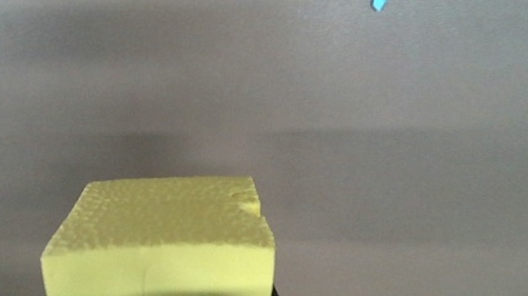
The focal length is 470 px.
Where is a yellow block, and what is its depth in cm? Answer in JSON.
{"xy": [158, 265], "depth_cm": 11.4}
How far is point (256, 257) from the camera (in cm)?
11.5
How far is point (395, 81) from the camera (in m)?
0.242
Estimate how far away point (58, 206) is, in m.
0.279
